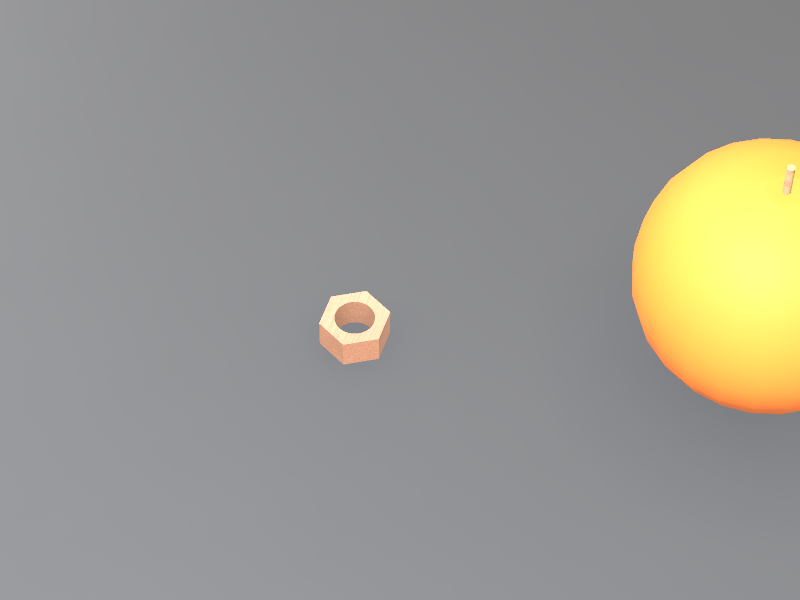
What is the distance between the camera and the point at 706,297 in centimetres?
72.0

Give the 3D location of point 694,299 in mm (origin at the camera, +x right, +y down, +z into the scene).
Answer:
(84, 0, 723)

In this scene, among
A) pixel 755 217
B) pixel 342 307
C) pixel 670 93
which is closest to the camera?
pixel 755 217

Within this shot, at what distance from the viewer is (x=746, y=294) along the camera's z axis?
715 millimetres

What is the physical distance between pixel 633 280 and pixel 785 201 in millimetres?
55

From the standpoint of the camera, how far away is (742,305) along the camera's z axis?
71.5 centimetres

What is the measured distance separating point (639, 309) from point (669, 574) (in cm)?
7.8

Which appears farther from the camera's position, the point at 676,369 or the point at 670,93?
the point at 670,93

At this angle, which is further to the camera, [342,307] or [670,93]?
[670,93]

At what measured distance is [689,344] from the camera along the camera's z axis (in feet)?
2.39

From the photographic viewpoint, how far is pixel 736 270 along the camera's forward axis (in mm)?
716

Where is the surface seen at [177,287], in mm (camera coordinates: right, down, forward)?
(-70, -4, 798)

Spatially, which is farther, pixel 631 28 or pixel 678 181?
pixel 631 28

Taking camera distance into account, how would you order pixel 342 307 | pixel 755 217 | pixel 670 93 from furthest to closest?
pixel 670 93, pixel 342 307, pixel 755 217

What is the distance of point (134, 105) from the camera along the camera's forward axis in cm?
84.7

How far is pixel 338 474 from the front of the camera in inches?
29.66

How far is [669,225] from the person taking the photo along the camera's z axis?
733mm

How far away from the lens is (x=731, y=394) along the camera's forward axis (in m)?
0.74

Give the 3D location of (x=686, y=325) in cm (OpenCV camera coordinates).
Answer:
(8.2, 0.7, 72.7)

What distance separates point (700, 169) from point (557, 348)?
0.08 m

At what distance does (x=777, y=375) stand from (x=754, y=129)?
0.14m

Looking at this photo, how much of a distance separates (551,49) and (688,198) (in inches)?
5.78

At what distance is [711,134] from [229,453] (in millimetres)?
202
